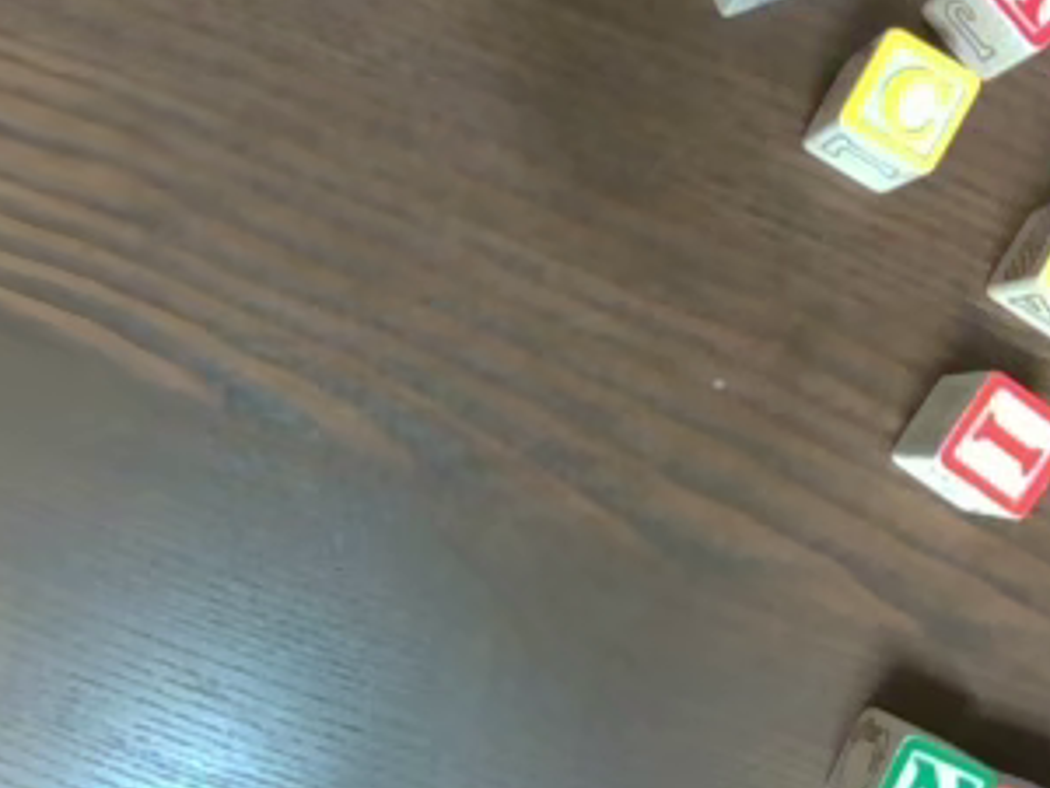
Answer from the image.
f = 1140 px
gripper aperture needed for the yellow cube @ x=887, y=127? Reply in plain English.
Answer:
The breadth of the yellow cube @ x=887, y=127 is about 3.5 cm.
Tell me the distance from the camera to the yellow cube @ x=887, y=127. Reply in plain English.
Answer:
The yellow cube @ x=887, y=127 has a depth from the camera of 30.2 cm.
